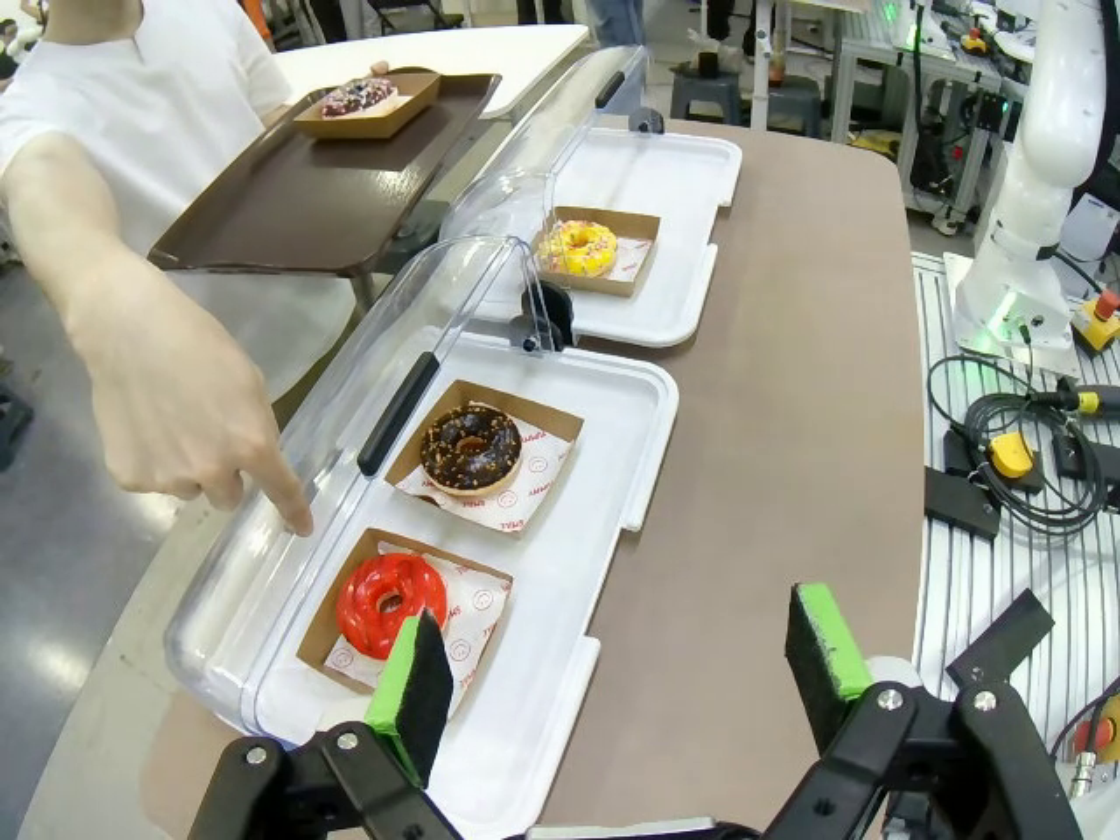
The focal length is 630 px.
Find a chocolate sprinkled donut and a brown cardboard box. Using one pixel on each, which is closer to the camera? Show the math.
Chocolate sprinkled donut: at (473, 447), depth ≈ 56.9 cm
Brown cardboard box: at (321, 637), depth ≈ 47.8 cm
Depths: 47.8 < 56.9
Closer: brown cardboard box
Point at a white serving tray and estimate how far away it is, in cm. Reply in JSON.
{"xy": [515, 718], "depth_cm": 44.3}
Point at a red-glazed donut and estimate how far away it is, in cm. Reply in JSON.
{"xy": [391, 587], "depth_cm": 48.6}
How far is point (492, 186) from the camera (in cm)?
56.1
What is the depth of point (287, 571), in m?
0.344
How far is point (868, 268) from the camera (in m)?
0.714
